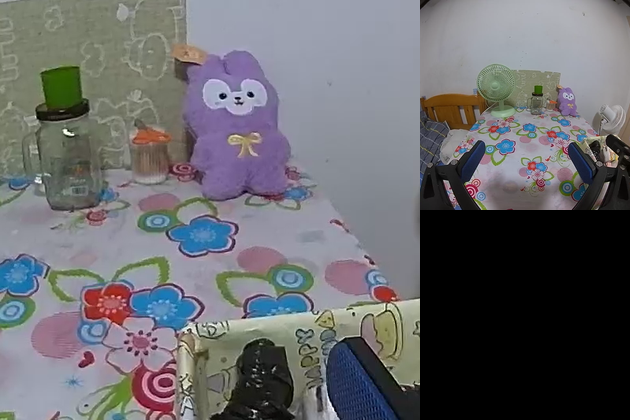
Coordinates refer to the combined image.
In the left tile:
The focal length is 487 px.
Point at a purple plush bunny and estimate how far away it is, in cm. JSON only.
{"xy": [237, 128], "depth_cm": 62.8}
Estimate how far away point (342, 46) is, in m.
0.701
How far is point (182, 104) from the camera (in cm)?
74.0
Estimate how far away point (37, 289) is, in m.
0.491
